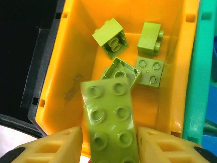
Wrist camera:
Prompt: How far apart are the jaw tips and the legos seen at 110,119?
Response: Measured at the fingertips, my distance to the legos seen at 110,119 is 19 millimeters.

